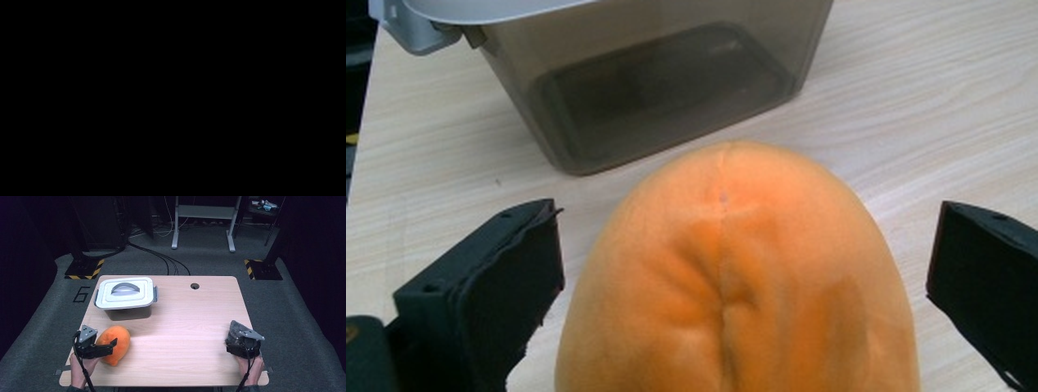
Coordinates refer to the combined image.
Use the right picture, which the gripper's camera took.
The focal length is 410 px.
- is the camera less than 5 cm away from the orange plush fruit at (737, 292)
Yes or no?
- No.
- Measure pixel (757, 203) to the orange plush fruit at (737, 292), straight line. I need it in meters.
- ~0.029 m.
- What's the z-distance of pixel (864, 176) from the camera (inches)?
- ~10.3 in.
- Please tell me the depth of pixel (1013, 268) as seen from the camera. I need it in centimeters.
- ~7.0 cm.
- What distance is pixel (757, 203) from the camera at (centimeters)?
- ~12.6 cm.
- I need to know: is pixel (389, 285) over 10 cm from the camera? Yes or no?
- Yes.
